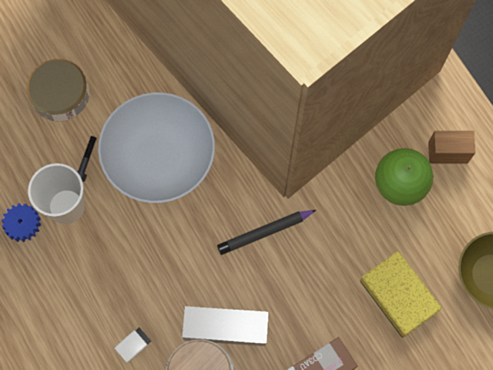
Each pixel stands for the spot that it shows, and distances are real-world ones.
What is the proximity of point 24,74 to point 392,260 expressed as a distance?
1.939ft

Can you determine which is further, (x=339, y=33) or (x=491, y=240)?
(x=491, y=240)

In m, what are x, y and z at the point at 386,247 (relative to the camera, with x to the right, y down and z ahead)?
(0.193, 0.086, 1.352)

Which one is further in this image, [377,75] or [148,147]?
[148,147]

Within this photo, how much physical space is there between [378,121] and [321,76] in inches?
16.77

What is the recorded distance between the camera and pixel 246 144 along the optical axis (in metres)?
1.340

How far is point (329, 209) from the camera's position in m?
1.367

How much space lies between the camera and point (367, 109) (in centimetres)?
127.0

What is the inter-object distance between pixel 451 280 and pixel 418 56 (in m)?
0.316

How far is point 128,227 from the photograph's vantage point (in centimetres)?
135.7

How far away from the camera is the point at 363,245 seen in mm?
1352

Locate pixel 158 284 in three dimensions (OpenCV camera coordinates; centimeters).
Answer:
(-12.0, 13.5, 133.5)

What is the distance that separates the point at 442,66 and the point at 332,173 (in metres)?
0.225

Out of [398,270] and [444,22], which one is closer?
[444,22]

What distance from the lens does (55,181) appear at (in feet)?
4.378

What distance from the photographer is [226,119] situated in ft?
4.370

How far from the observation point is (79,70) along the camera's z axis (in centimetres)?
138.7
